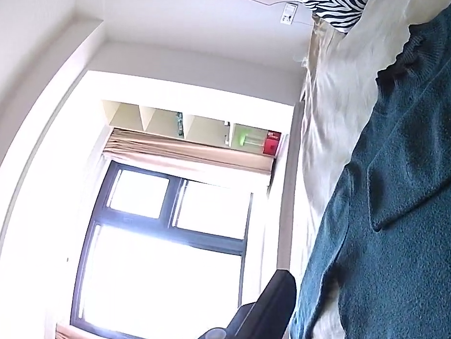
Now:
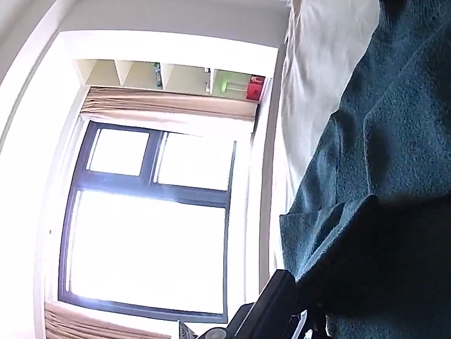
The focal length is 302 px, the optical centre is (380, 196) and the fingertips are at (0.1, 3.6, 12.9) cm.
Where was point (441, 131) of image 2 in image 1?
[409, 170]
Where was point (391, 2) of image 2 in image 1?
[385, 85]
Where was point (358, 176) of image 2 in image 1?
[363, 208]
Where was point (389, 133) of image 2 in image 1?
[383, 175]
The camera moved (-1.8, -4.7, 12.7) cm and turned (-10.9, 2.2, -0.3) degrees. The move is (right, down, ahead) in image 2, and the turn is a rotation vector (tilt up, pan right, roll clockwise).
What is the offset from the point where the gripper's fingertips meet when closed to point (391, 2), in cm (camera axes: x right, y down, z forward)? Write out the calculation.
Match in image 1: (385, 85)
Lens distortion: too large to triangulate
Estimated depth ≈ 25.3 cm
Right of the camera ≈ 1.1 cm
Down from the camera ≈ -19.0 cm
From the fingertips = (right, down, depth) - fingertips = (1.1, -19.0, 25.3) - (0.1, 3.6, 12.9) = (1.0, -22.6, 12.4) cm
Between the fingers? no
